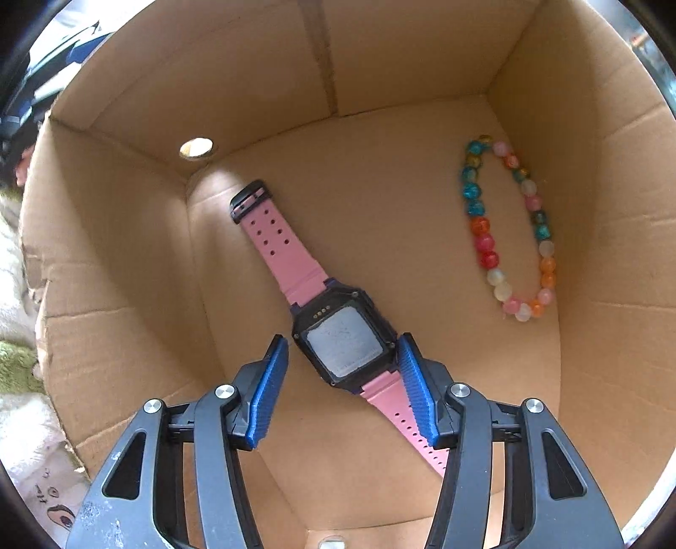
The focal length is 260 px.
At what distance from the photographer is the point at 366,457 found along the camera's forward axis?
136 mm

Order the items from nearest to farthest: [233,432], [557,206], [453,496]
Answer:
[453,496], [233,432], [557,206]

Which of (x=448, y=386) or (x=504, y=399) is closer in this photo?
(x=448, y=386)

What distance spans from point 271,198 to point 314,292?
0.182ft

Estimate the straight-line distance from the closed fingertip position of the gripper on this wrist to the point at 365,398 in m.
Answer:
0.024

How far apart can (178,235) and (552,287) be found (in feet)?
0.735

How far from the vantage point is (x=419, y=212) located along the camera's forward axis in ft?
0.419

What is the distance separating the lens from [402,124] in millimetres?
126

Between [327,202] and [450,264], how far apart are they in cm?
7.1

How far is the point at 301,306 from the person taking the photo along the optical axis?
0.122m

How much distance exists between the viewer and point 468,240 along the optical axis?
12.7 centimetres

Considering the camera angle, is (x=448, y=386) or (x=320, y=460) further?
(x=320, y=460)

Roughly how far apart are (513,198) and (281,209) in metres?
0.130

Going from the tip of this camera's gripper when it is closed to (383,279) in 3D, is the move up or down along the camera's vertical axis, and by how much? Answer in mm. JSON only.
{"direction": "up", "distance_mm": 38}

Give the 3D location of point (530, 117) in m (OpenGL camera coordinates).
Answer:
(0.100, 0.089, -0.093)

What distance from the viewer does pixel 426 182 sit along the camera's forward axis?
0.127 metres

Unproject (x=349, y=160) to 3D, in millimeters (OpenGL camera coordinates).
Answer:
(3, 64, -129)

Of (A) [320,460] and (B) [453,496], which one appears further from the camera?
(A) [320,460]

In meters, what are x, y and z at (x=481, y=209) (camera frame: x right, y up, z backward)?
(0.071, 0.038, -0.121)

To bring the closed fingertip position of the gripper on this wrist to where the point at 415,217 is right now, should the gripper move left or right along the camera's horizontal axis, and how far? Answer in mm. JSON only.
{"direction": "right", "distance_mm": 35}

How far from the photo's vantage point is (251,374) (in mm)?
87

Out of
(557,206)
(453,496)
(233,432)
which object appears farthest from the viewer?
(557,206)

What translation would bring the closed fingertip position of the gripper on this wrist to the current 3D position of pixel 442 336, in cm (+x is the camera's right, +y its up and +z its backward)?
(5.0, 0.8, -0.1)

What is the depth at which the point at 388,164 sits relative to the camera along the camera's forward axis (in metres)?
0.128

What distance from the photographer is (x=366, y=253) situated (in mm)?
130

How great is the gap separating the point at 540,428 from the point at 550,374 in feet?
0.358
